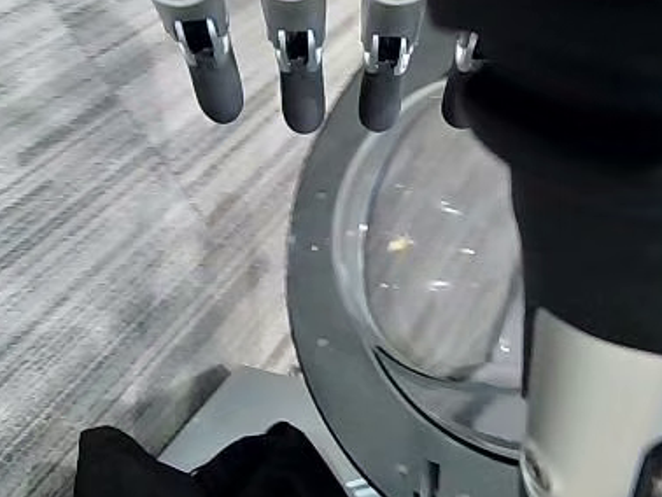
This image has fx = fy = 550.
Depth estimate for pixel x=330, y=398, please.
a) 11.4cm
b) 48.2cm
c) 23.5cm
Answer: b)
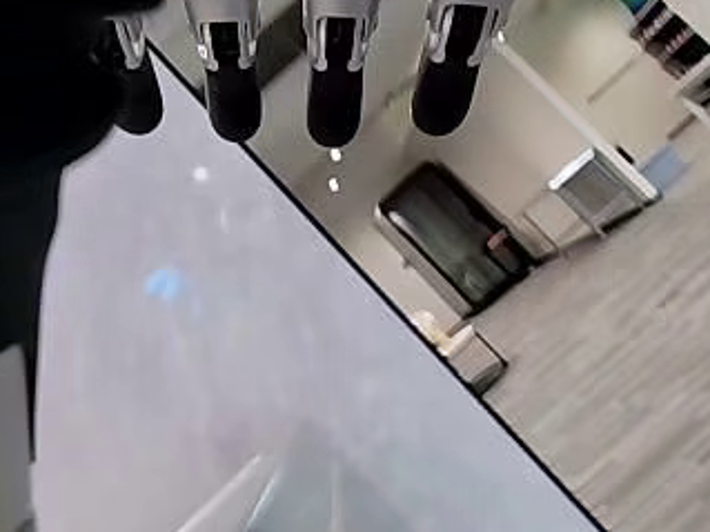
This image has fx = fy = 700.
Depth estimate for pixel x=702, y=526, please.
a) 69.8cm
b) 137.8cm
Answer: b)
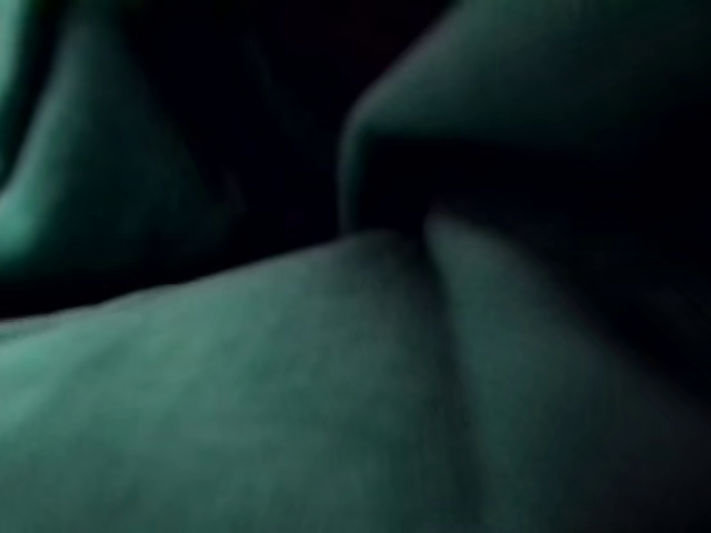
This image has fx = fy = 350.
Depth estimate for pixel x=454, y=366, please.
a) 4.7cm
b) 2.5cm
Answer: a)
